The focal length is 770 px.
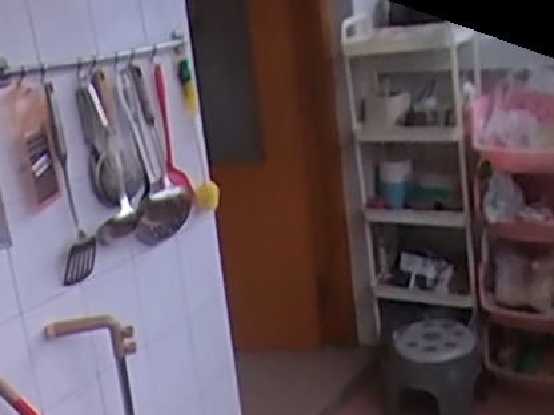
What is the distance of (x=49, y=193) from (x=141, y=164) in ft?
0.668

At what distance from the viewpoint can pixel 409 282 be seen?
90.89 inches

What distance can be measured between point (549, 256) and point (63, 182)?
145.0cm

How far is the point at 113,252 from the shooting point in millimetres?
1520

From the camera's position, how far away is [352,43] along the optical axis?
210.3 cm

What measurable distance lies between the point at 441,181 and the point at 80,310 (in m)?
1.126

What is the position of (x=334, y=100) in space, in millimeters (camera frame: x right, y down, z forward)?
(165, -305, 2198)

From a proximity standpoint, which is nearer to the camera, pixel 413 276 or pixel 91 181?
pixel 91 181

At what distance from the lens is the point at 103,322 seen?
4.521 ft

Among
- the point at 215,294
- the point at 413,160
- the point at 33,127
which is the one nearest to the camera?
the point at 33,127

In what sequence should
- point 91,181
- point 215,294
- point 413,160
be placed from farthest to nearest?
point 413,160
point 215,294
point 91,181

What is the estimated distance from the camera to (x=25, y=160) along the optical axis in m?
1.268

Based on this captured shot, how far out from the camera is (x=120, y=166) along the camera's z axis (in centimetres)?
142.5

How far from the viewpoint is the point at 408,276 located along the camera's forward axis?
7.486 ft

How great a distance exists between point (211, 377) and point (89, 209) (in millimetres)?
513

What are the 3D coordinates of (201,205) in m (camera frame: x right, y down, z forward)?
(-0.159, -0.004, 1.629)

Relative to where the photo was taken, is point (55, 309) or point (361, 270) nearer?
point (55, 309)

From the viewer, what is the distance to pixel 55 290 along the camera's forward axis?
132.8 centimetres

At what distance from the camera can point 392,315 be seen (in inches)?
89.90

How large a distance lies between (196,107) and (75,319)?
557 mm

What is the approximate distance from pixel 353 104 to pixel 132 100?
2.946ft

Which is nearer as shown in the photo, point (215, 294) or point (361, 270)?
point (215, 294)

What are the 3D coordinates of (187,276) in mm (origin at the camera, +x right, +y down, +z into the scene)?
(-194, 148, 1656)
